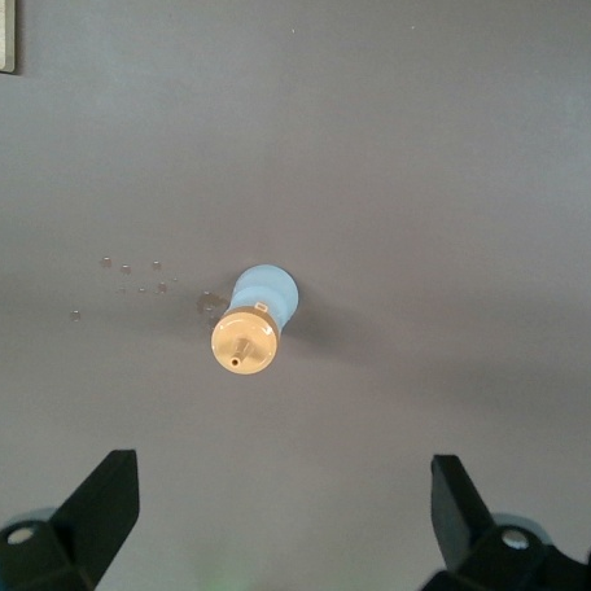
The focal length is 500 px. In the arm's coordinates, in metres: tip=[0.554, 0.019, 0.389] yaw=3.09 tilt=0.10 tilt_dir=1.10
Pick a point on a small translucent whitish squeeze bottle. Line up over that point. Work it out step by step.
Small translucent whitish squeeze bottle: at (265, 293)
Spot straight below the gripper: (322, 263)
Gap right in the picture ≈ -0.051 m
Gap up in the picture ≈ -0.013 m
Picture right, in the arm's axes = (cos(yaw), sin(yaw)) = (cos(3.09), sin(3.09)) = (-0.999, 0.052)
Picture up, in the arm's axes = (-sin(yaw), cos(yaw)) = (-0.052, -0.999)
Move = gap right × picture right + gap up × picture up = -0.051 × (-0.999, 0.052) + (-0.013) × (-0.052, -0.999) = (0.052, 0.010) m
Goal = tip + move = (0.554, 0.019) + (0.052, 0.010) = (0.606, 0.029) m
Distance to move = √(0.052² + 0.010²) = 0.053 m
Lined up already (within 0.02 m)? 0.053 ≥ 0.02, so no
